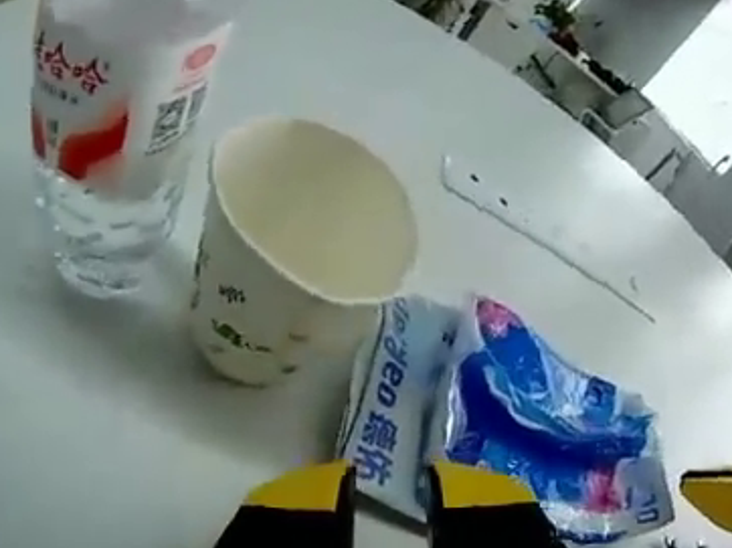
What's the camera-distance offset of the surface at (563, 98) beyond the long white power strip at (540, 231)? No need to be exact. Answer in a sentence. From the viewpoint, the surface at (563, 98) is farther than the long white power strip at (540, 231) by approximately 2.7 m.
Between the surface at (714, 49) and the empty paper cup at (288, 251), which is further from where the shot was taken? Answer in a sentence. Between the empty paper cup at (288, 251) and the surface at (714, 49), the one lying at greater depth is the surface at (714, 49).
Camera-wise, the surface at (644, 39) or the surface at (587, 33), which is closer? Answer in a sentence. In the comparison between the surface at (644, 39) and the surface at (587, 33), the closer to the camera is the surface at (644, 39).
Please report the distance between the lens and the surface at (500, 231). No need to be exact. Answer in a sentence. The surface at (500, 231) appears at a camera distance of 0.3 m.
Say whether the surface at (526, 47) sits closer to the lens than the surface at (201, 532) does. no
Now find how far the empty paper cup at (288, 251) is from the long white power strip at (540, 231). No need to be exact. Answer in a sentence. Taking depth into account, the long white power strip at (540, 231) and the empty paper cup at (288, 251) are 0.3 m apart.
